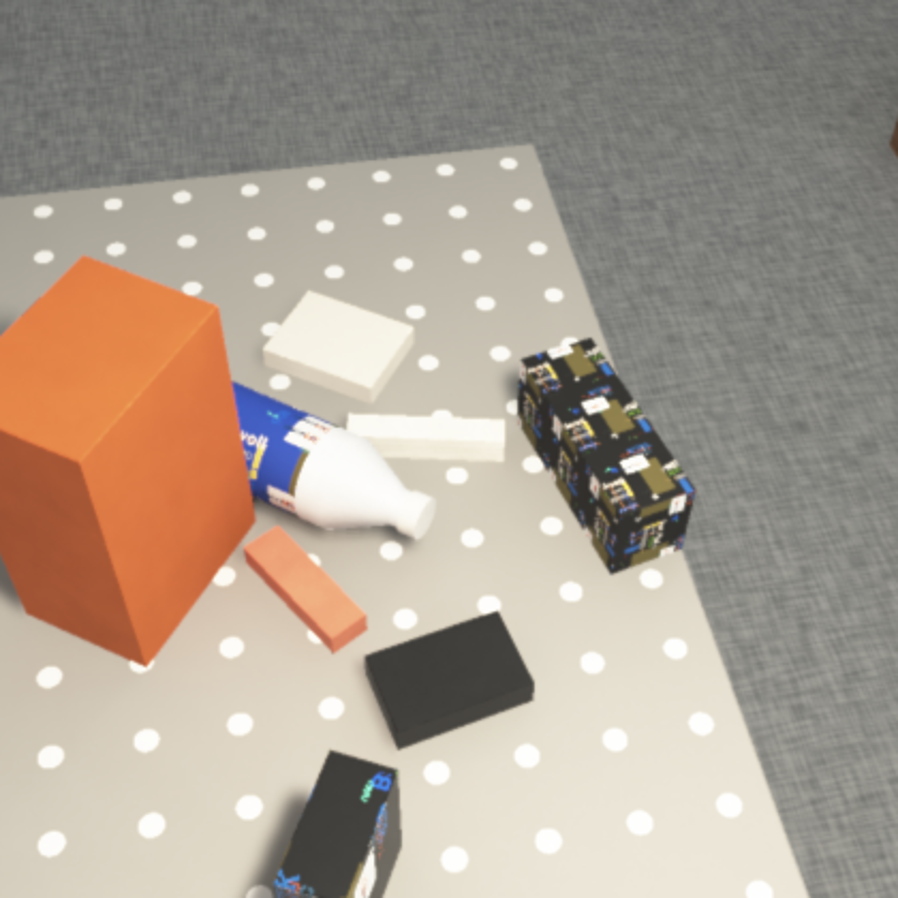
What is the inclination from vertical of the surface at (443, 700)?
approximately 89°
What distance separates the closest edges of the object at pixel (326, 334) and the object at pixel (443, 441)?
approximately 2.9cm
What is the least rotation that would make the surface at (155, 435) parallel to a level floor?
approximately 90°
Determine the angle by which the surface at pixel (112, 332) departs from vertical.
approximately 90°
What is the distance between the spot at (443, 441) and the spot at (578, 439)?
approximately 10.8cm
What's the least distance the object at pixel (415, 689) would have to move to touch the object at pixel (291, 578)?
approximately 2.5cm
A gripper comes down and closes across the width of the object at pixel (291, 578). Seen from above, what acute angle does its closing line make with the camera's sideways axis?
approximately 41°
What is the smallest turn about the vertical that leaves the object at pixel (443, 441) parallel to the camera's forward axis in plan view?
approximately 88°
